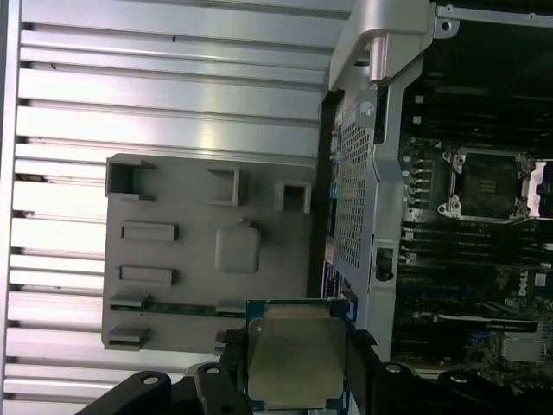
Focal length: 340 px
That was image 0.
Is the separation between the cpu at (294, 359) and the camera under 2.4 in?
no
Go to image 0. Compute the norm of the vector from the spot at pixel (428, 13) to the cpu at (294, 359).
approximately 8.1 in
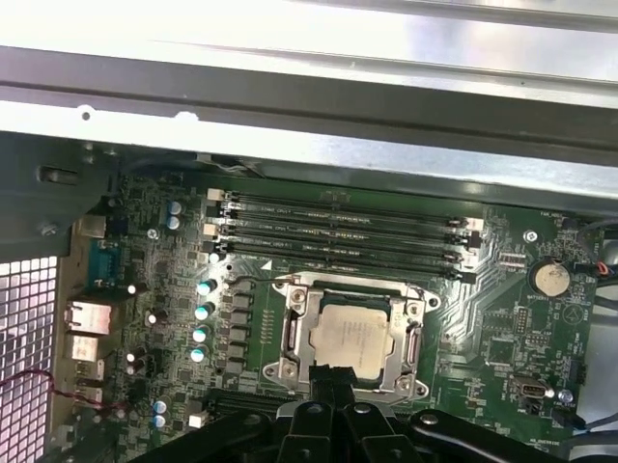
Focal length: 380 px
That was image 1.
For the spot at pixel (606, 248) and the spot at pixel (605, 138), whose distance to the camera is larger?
the spot at pixel (606, 248)
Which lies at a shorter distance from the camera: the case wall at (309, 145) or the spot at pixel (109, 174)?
the case wall at (309, 145)
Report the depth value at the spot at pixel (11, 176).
approximately 5.3 in
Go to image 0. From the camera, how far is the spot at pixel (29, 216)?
approximately 14.4 in
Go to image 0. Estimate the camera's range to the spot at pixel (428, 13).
approximately 7.9 in
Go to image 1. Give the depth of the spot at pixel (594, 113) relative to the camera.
approximately 3.2 in
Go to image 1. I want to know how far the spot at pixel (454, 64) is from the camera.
approximately 9.7 in
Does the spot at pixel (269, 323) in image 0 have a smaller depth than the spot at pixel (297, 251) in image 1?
yes
